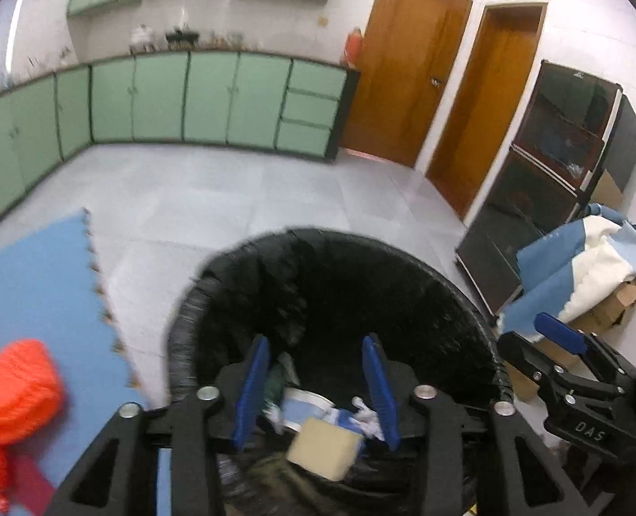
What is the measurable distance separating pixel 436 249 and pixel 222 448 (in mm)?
1512

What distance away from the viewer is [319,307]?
14.42 inches

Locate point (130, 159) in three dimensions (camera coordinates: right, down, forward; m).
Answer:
(-1.283, -0.695, 1.477)

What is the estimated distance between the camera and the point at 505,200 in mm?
989

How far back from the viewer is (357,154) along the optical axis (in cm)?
233.6

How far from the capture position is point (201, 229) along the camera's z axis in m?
1.093

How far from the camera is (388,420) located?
7.2 centimetres

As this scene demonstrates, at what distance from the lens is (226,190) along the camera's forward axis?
1.376 meters

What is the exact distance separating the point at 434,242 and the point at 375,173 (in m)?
0.860

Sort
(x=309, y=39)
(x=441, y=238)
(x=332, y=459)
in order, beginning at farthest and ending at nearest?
(x=309, y=39) > (x=441, y=238) > (x=332, y=459)

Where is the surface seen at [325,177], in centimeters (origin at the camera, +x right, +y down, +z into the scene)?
(4.8, -52.9, 175.6)

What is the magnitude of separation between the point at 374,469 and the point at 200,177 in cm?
156.6

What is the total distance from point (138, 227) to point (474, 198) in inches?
83.32

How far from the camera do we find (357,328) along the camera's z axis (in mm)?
378

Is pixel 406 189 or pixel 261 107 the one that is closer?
pixel 261 107

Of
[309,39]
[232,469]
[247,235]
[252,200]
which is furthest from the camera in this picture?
[309,39]

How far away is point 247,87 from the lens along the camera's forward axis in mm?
1537

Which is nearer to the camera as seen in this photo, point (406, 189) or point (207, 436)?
point (207, 436)

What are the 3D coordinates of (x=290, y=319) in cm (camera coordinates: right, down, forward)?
(-3.5, 7.9, 34.5)

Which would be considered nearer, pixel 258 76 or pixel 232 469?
pixel 232 469

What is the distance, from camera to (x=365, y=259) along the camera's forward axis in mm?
341

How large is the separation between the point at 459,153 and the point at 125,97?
2753 millimetres

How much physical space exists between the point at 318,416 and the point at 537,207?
42.75 inches
